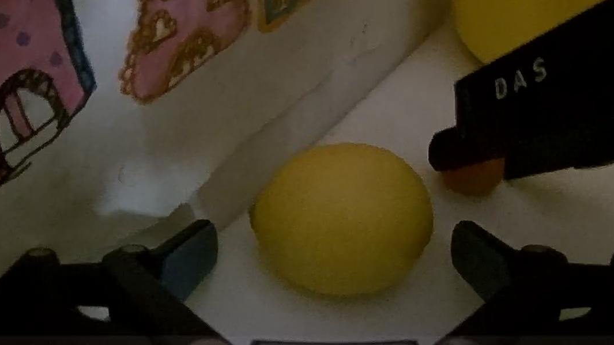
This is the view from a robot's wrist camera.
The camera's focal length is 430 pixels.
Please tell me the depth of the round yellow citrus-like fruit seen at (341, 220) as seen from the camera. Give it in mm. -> 128 mm.
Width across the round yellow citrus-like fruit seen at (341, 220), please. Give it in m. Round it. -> 0.06 m.
